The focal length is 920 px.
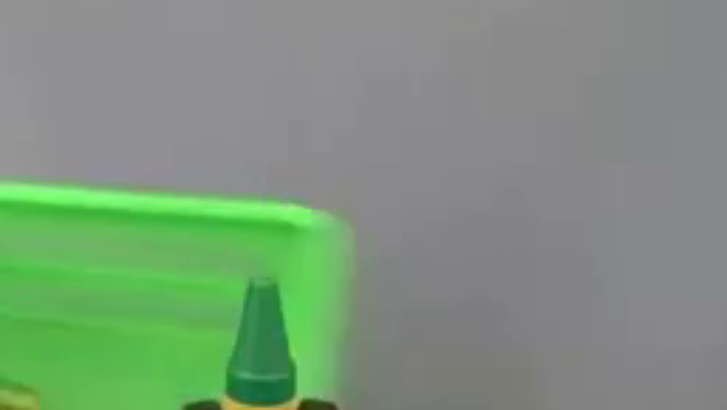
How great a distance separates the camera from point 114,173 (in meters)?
0.29

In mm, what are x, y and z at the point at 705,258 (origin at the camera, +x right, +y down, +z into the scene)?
(94, 16, 281)

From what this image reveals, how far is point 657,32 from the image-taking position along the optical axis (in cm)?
32.7

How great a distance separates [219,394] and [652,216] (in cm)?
13.7

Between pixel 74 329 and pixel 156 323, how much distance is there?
2.5 cm

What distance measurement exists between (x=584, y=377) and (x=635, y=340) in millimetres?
18

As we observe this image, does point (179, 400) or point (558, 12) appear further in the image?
point (558, 12)

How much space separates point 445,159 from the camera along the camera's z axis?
0.30 m

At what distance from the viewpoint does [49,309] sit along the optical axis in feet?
0.81

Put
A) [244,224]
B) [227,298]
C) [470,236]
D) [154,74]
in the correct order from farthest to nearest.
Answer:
[154,74] → [470,236] → [227,298] → [244,224]

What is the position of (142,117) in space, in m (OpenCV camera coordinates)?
(-0.073, -0.029, 0.302)

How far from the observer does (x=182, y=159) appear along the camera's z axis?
0.963 ft

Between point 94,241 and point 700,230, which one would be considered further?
point 700,230

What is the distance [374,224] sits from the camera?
0.929 feet

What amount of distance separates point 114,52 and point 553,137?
14.8 cm

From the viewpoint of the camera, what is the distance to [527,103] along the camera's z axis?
1.017 feet

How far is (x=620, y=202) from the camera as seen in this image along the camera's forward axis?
290 millimetres

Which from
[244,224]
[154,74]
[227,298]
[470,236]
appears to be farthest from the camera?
[154,74]

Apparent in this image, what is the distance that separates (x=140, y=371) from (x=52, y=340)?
27 mm

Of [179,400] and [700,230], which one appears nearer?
[179,400]

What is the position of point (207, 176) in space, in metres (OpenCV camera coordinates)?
(-0.050, -0.009, 0.290)

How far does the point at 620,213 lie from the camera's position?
289 millimetres
